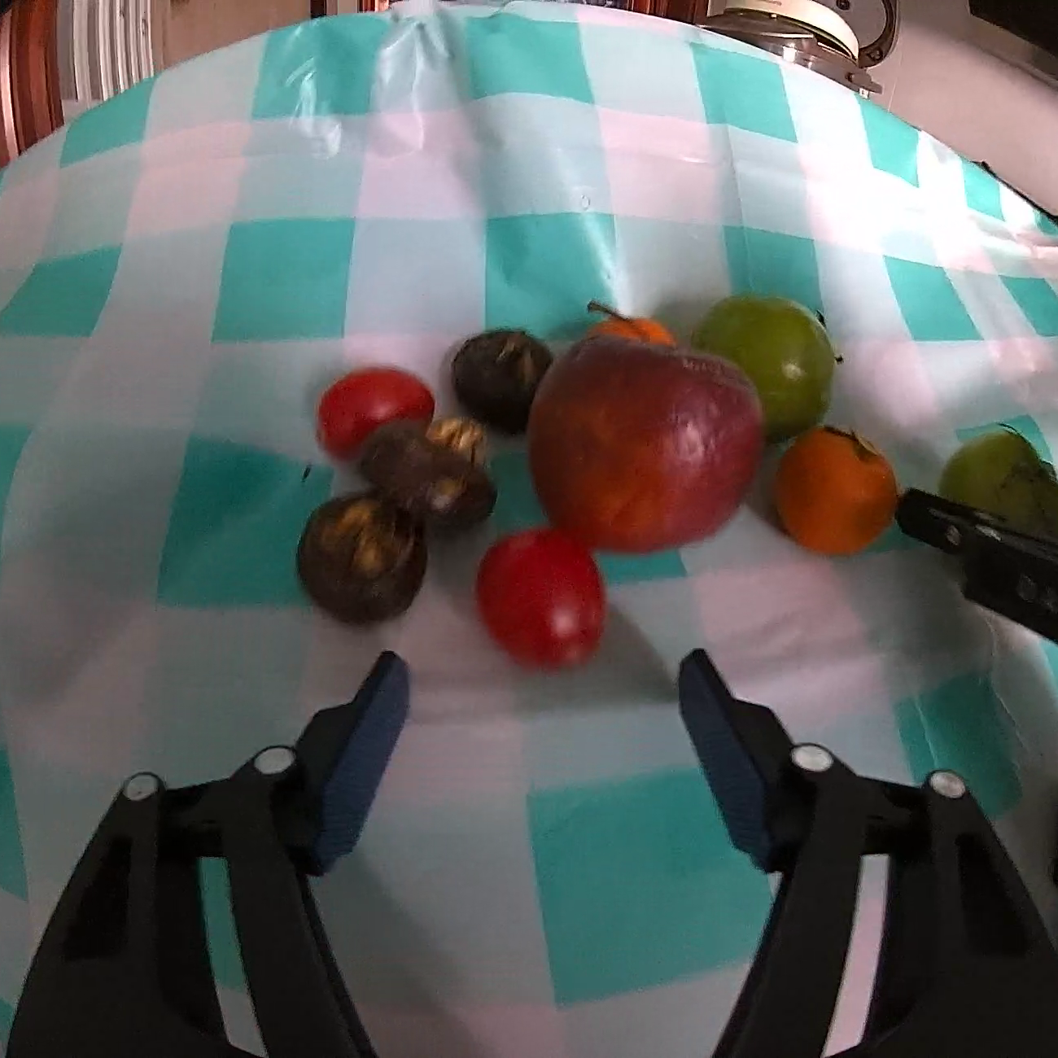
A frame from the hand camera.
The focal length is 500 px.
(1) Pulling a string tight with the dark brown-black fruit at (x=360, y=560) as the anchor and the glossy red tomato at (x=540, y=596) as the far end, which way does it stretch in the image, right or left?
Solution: right
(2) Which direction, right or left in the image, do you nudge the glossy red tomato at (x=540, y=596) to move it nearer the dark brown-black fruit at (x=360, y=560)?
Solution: left
